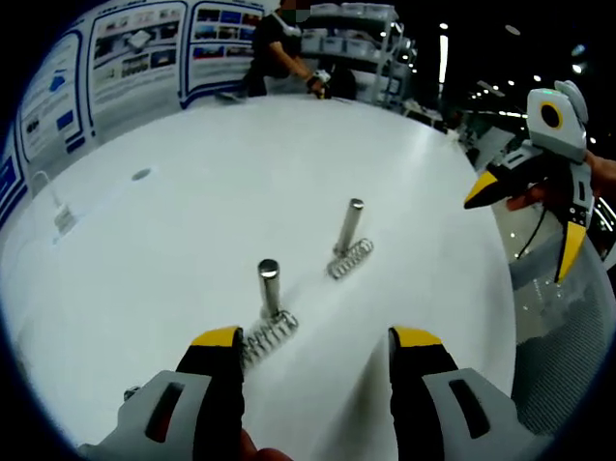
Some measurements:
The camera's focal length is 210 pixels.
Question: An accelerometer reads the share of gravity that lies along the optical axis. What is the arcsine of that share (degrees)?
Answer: 43 deg.

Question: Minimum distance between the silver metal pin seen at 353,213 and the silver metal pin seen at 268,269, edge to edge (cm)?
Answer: 8 centimeters.

